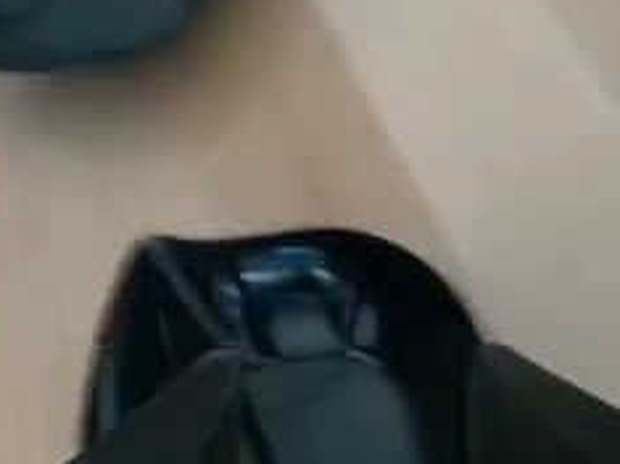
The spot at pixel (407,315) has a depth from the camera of 15.6 centimeters.
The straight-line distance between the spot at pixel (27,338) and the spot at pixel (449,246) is 11.0 centimeters.
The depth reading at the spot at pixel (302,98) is 22.0 centimeters.
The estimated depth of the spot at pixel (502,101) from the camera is 20.2 centimeters.
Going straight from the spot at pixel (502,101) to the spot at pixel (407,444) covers 9.1 centimeters.
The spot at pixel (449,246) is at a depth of 19.2 centimeters.
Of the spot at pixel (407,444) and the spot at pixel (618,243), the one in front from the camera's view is the spot at pixel (407,444).
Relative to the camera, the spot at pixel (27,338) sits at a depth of 21.7 centimeters.
